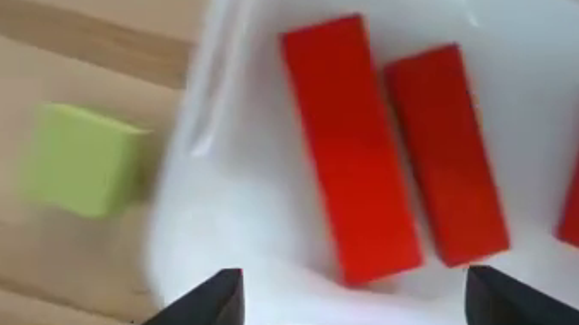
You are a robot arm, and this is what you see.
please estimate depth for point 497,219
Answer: Approx. 20.0 cm
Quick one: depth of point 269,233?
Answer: Approx. 21.4 cm
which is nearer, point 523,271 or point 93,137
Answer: Point 93,137
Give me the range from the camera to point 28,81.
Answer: Approx. 21.4 cm
